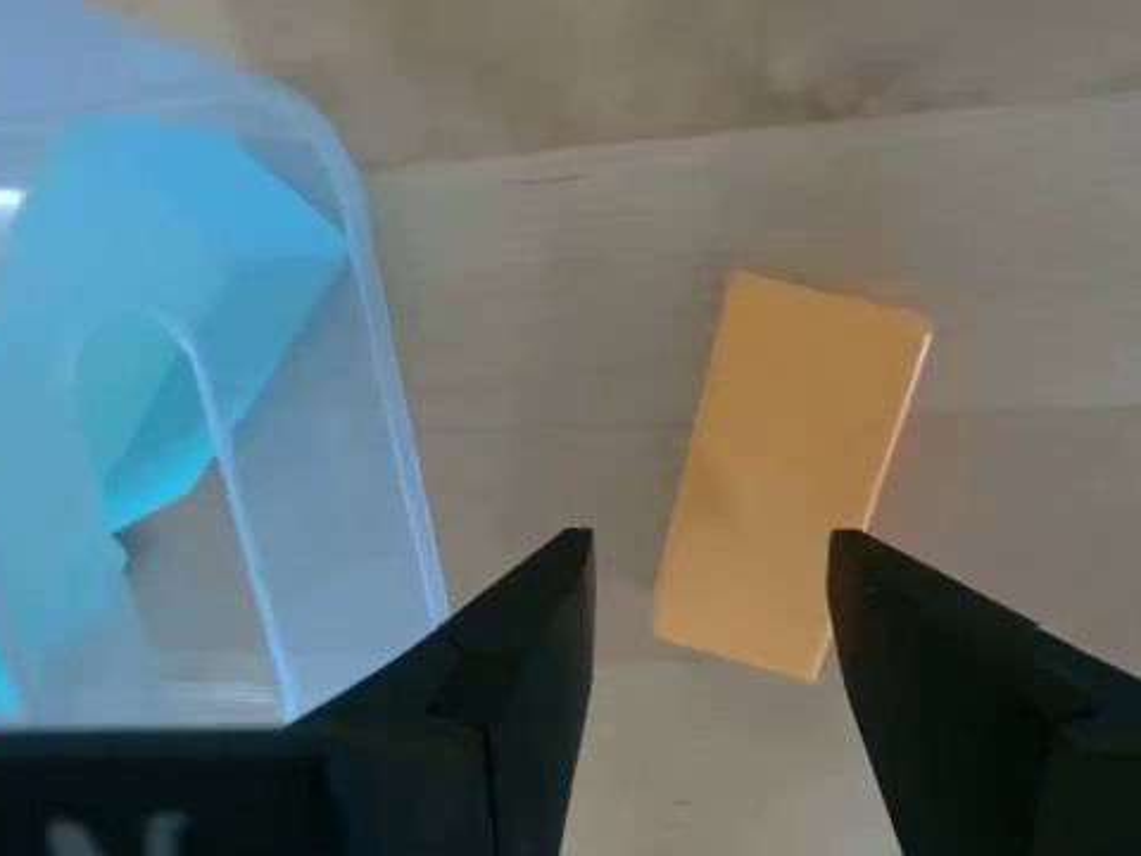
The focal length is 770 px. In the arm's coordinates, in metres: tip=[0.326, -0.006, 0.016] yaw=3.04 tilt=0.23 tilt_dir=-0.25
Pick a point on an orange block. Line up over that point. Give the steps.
Orange block: at (792, 471)
Going straight down, the gripper lands at: (736, 510)
Error right in the picture ≈ 0.008 m
Error up in the picture ≈ 0.007 m
Picture right, in the arm's axes = (cos(yaw), sin(yaw)) = (cos(3.04), sin(3.04)) = (-0.995, 0.101)
Picture up, in the arm's axes = (-sin(yaw), cos(yaw)) = (-0.101, -0.995)
Move = error right * picture right + error up * picture up = 0.008 * (-0.995, 0.101) + 0.007 * (-0.101, -0.995) = (-0.009, -0.006) m
New position = tip + move = (0.326, -0.006) + (-0.009, -0.006) = (0.317, -0.012) m
Length of the move = sqrt((-0.009)^2 + (-0.006)^2) = 0.011 m
Lined up already (within 0.02 m)? 0.011 < 0.02, so yes
